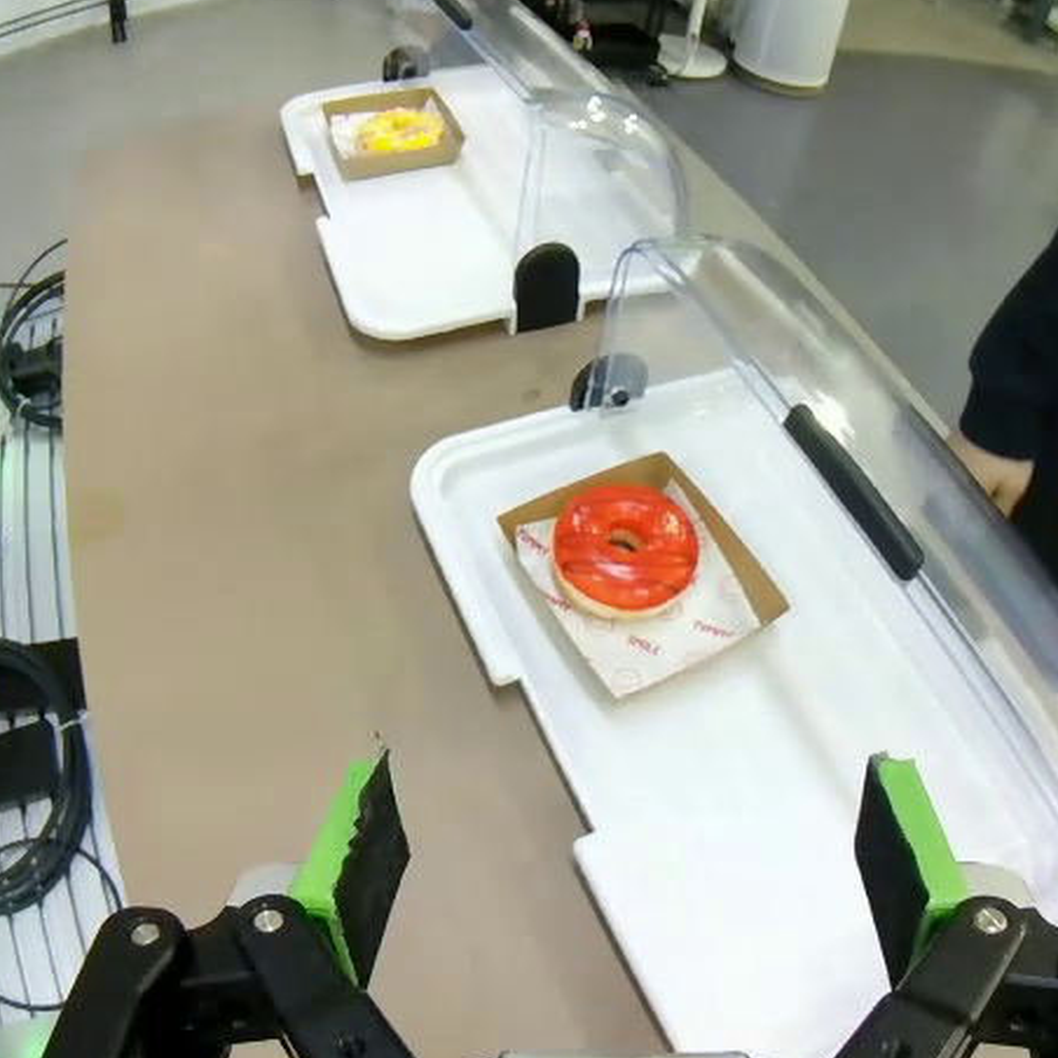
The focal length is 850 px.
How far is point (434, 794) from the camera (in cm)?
44.8
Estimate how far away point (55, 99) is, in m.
2.409
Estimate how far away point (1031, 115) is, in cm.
325.3
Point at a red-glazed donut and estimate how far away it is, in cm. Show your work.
Pixel: (623, 537)
Edge pixels: (553, 551), (698, 551)
Apparent span = 698 - 553 = 145 px
True span ≈ 8.9 cm
Distance from the camera = focal length * true span / apparent span = 850 * 8.9 / 145 = 52.2 cm
